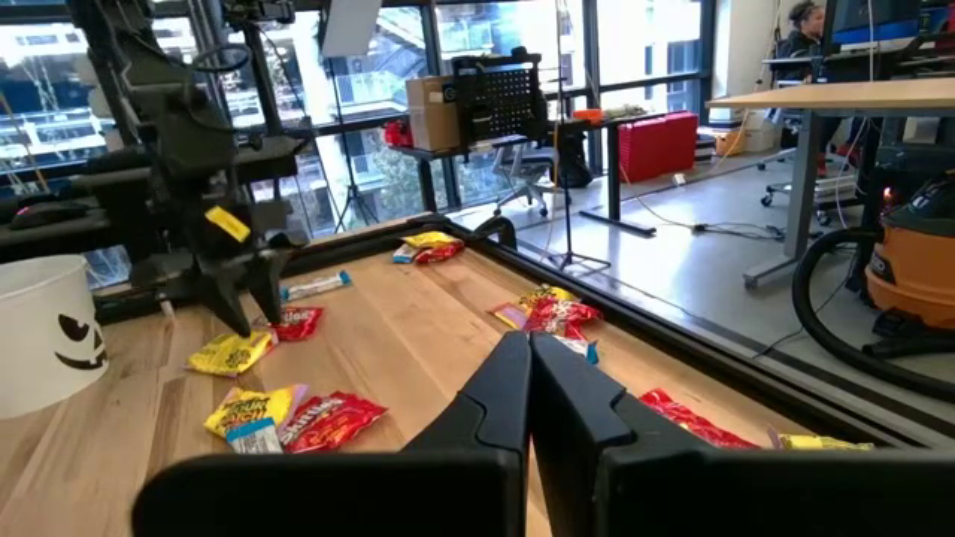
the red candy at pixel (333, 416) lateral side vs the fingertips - left
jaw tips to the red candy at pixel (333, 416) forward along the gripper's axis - 21.8 cm
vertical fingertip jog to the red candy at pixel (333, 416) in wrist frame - down 18.6 cm
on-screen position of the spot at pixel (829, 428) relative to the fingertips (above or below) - below
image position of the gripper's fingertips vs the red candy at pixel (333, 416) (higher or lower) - higher
